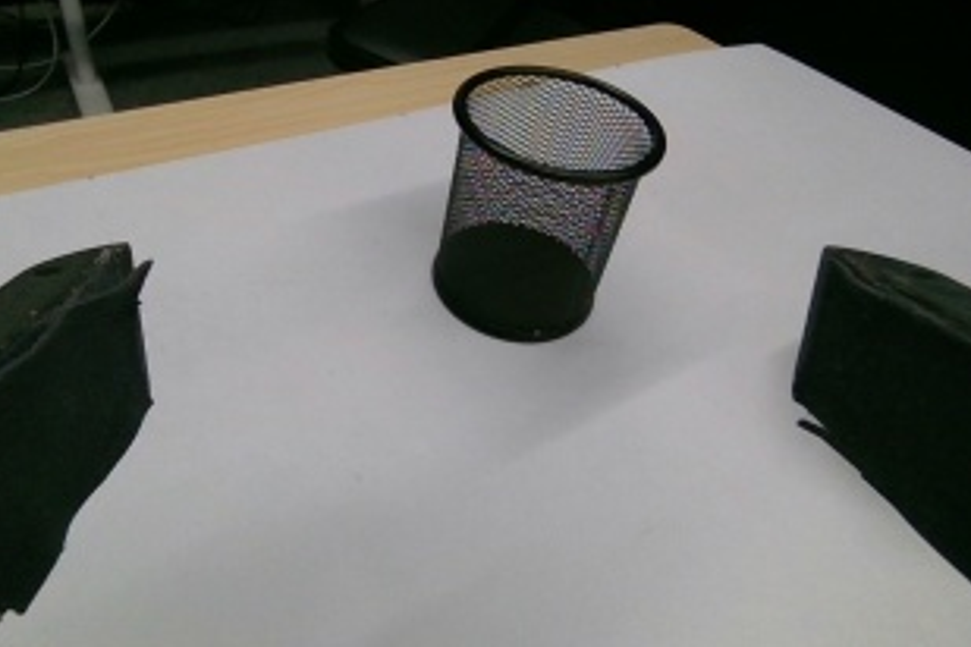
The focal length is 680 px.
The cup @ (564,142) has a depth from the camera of 33 centimeters.
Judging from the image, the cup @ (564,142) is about 13 centimeters long.
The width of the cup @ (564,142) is 7 centimeters.
